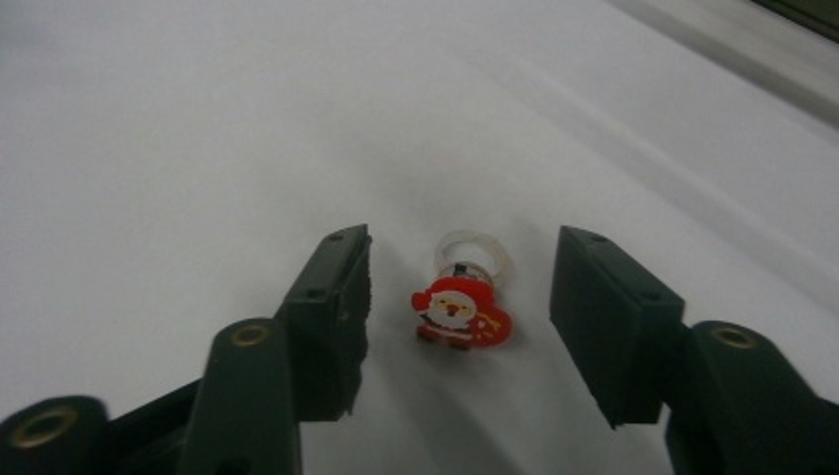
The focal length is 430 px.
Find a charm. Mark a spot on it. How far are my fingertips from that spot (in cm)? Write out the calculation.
Where the fingertips would meet: pixel (452, 270), depth: about 11.2 cm
Charm: pixel (464, 321), depth: about 10.5 cm
Ahead = object depth - fingertip depth = 10.5 - 11.2 = -0.7 cm
Right of the fingertips: about 0.2 cm
Down from the fingertips: about 1.2 cm
Distance = sqrt(ahead^2 + right^2 + down^2) = sqrt((-0.7)^2 + 0.2^2 + 1.2^2) = 1.4 cm
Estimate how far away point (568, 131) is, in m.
0.150
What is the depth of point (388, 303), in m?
0.123
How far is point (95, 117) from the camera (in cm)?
15.2
